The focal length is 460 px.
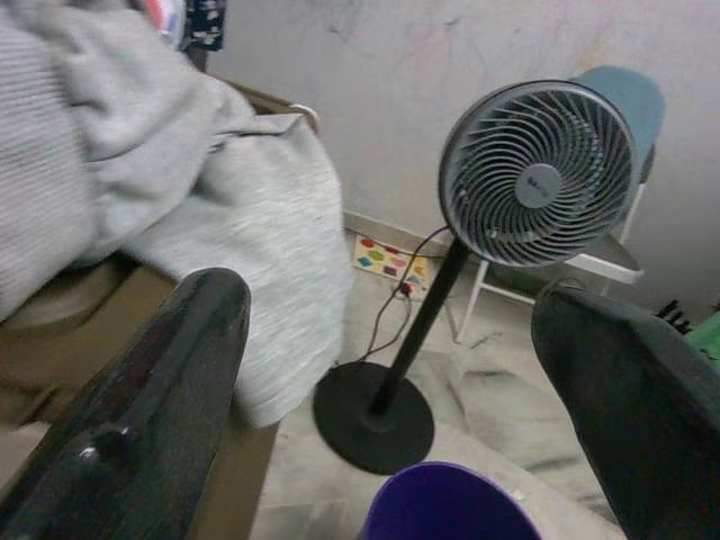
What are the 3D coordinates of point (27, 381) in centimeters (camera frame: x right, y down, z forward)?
(-10.8, 3.5, 14.7)

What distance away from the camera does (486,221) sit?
63.8cm

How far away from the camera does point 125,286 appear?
0.186 metres

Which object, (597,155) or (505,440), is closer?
(597,155)

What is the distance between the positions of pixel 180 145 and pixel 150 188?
0.095ft

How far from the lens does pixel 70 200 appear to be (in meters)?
0.143

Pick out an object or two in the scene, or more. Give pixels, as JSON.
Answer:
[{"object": "bin", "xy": [450, 510]}]

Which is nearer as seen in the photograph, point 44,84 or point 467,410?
point 44,84

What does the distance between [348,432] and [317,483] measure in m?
0.121

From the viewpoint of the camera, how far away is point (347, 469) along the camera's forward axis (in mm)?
937

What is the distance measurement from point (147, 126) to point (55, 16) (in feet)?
0.131

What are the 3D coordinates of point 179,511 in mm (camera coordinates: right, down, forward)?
(-28, 37, 70)

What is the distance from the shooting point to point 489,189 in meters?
0.619

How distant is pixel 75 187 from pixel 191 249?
0.190 ft

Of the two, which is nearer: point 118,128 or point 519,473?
point 118,128

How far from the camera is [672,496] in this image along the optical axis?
0.208ft

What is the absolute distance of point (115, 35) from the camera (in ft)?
0.509

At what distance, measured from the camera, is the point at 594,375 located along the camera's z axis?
0.265 feet
